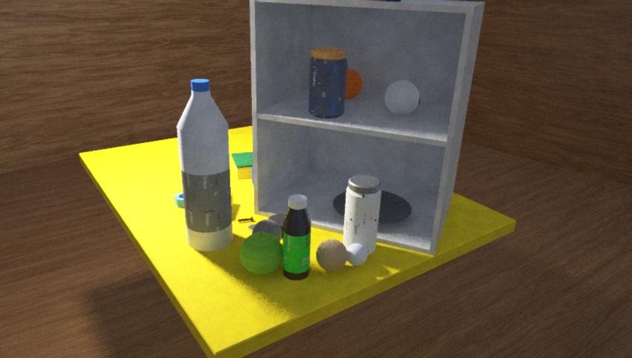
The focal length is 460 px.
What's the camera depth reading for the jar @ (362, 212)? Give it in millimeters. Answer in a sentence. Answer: Its depth is about 821 mm.
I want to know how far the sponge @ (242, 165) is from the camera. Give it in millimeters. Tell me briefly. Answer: 1166 mm, roughly.
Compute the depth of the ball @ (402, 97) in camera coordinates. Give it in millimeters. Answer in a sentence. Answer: It's roughly 896 mm from the lens.
